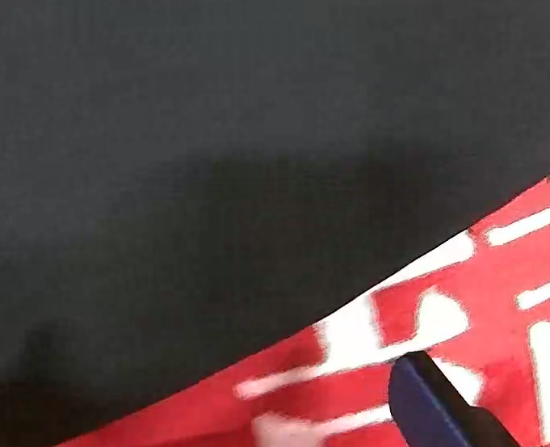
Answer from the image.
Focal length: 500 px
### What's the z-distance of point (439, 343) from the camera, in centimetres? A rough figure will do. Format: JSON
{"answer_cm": 17}

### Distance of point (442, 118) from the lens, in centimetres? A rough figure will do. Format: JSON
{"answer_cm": 16}

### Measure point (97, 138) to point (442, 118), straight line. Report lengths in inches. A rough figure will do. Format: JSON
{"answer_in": 5}

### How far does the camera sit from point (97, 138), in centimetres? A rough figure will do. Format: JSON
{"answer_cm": 15}

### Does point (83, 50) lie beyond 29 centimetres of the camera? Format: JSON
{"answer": false}

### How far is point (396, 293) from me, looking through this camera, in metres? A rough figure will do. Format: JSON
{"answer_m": 0.16}

